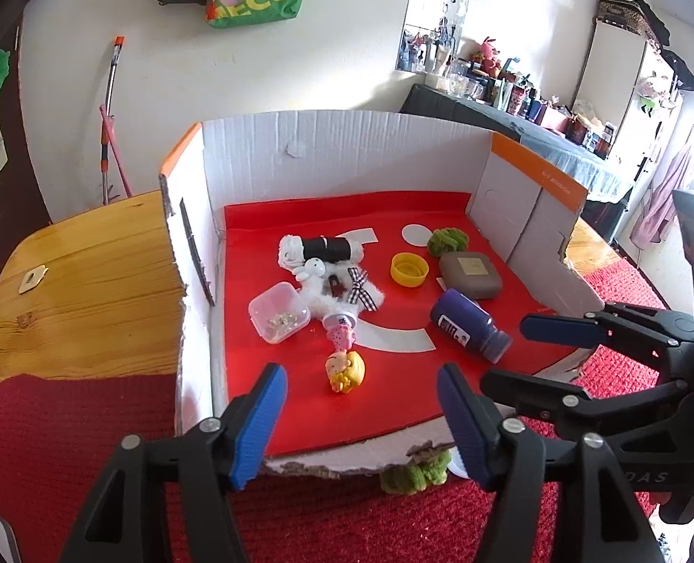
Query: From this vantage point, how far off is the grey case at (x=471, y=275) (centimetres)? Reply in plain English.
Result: The z-distance from the camera to the grey case at (x=471, y=275) is 21.9 cm.
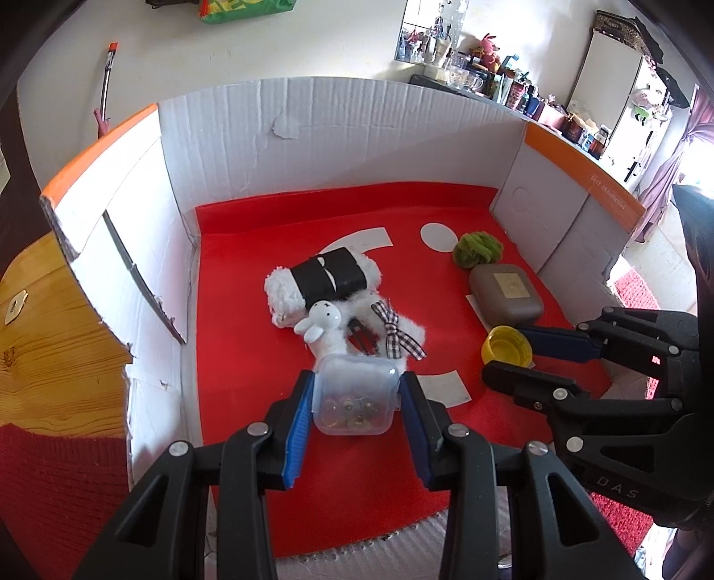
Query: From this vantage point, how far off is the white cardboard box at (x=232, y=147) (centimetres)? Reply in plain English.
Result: The z-distance from the camera to the white cardboard box at (x=232, y=147) is 13.4 cm.
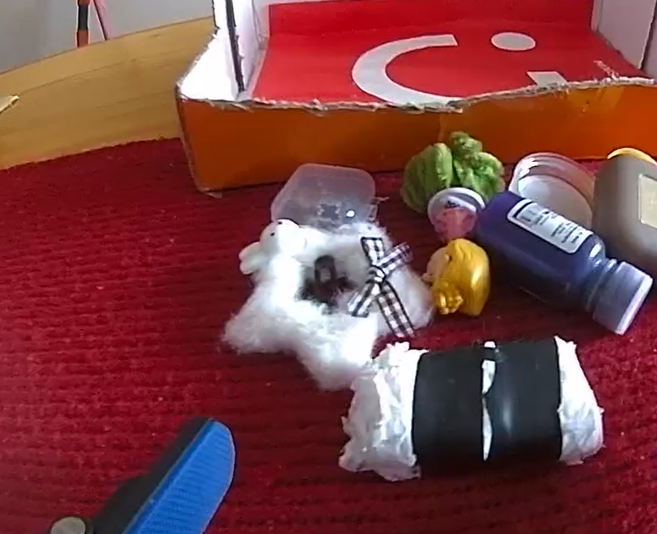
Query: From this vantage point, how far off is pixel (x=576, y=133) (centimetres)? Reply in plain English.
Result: The z-distance from the camera to pixel (x=576, y=133) is 19.9 cm.
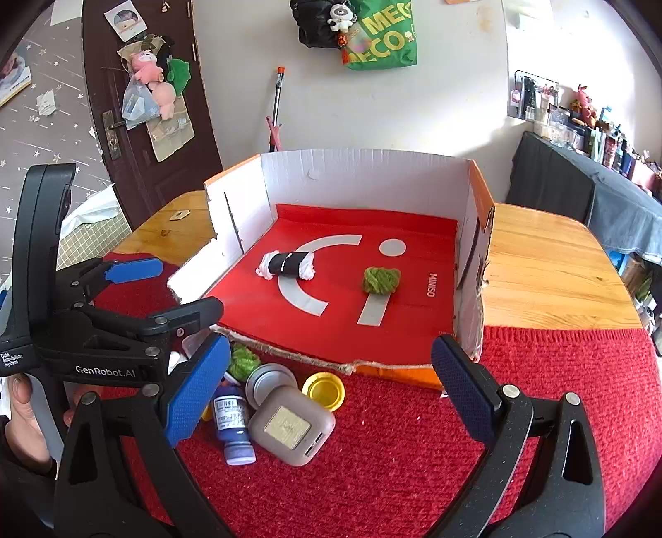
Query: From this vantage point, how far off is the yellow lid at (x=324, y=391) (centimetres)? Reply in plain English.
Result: The z-distance from the camera to the yellow lid at (x=324, y=391) is 17.5 cm.
